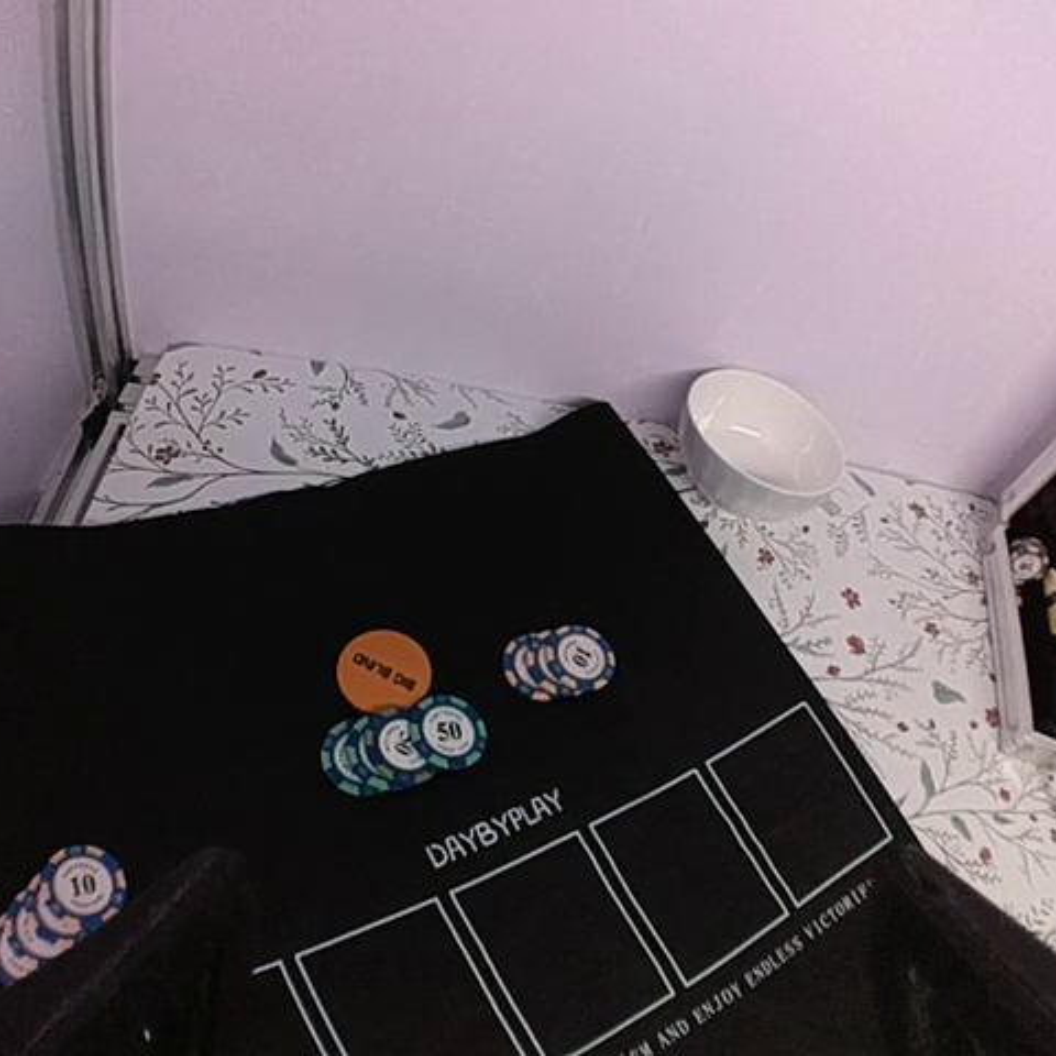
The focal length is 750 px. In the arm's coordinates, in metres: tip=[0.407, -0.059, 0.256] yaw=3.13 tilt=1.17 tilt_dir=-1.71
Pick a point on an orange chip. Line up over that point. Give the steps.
Orange chip: pixel (383, 669)
Going straight down, the gripper lands at: (400, 998)
Error right in the image ≈ -0.023 m
Error up in the image ≈ 0.162 m
Image right, in the arm's axes = (cos(yaw), sin(yaw)) = (cos(3.13), sin(3.13)) = (-1.000, 0.012)
Image up, in the arm's axes = (-sin(yaw), cos(yaw)) = (-0.012, -1.000)
Move = error right × image right + error up × image up = -0.023 × (-1.000, 0.012) + 0.162 × (-0.012, -1.000) = (0.021, -0.162) m
Target = tip + move = (0.407, -0.059) + (0.021, -0.162) = (0.428, -0.221) m
Distance to move = √(0.021² + (-0.162)²) = 0.163 m
Already lined up (within 0.02 m)? 0.163 ≥ 0.02, so no
